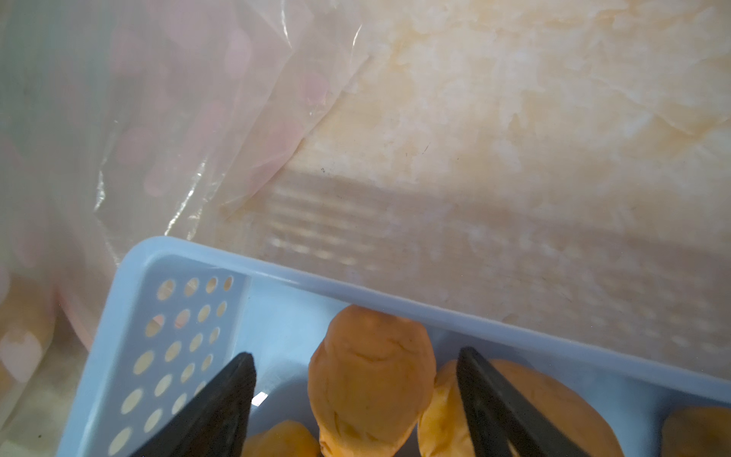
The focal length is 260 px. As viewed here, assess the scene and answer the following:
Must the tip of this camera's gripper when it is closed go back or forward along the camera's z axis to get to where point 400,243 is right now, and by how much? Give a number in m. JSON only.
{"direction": "forward", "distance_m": 0.078}

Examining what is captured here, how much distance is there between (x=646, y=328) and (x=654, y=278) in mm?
29

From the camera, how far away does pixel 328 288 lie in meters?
0.10

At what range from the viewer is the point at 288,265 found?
178mm

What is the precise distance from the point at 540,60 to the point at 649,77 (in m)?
0.07

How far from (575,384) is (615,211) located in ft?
0.34

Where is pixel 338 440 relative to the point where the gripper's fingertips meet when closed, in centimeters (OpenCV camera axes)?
(-0.8, 3.4, 1.0)

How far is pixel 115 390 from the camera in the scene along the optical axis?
0.10 metres

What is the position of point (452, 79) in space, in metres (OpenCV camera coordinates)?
(0.070, -0.096, 0.188)

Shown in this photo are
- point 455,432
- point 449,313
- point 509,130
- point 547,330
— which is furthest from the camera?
point 509,130

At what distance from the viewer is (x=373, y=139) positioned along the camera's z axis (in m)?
0.19

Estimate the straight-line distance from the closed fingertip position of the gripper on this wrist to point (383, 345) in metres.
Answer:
0.01

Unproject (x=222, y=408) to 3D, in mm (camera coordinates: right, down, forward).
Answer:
(-39, 51, 75)

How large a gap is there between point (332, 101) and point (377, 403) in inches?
7.02

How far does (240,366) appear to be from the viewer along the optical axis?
8.6 centimetres

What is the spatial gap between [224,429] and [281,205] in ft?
0.42

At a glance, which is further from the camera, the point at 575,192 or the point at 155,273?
the point at 575,192

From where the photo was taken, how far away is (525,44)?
187 millimetres

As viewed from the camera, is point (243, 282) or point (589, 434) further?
point (243, 282)

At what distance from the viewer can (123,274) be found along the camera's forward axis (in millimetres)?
102

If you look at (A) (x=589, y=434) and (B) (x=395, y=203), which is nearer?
(A) (x=589, y=434)

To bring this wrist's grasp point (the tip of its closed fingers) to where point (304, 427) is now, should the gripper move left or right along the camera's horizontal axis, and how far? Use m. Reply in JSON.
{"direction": "left", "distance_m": 0.030}

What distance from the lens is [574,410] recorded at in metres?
0.12

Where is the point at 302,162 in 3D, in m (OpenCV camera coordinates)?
(-0.039, -0.040, 0.188)

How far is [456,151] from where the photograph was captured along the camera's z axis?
17.9 centimetres

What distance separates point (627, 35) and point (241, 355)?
0.30 meters

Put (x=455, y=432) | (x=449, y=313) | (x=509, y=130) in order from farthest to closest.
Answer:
1. (x=509, y=130)
2. (x=455, y=432)
3. (x=449, y=313)
